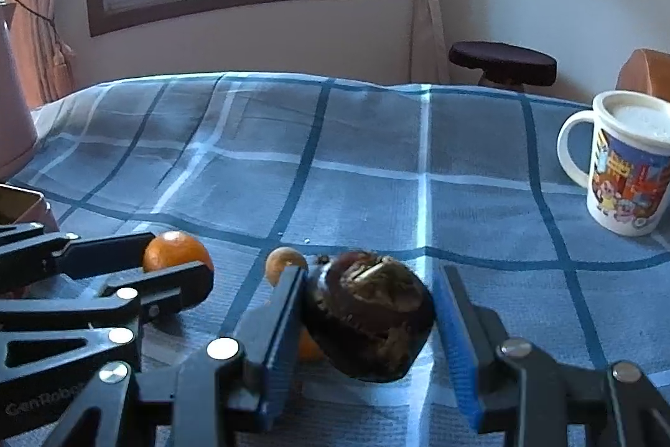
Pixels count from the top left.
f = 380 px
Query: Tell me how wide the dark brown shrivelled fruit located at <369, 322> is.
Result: 3.9 centimetres
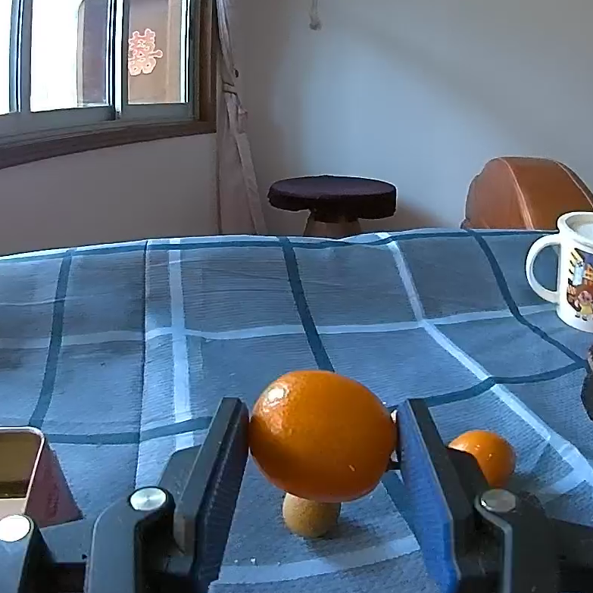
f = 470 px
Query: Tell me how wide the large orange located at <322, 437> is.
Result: 3.7 centimetres
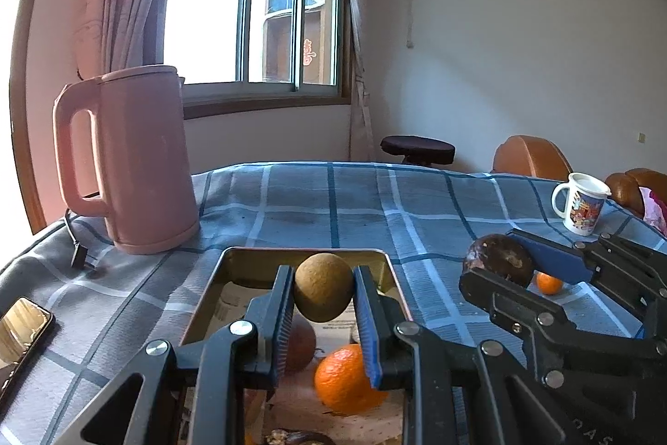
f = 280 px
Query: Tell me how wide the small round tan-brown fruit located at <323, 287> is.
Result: 2.4 centimetres
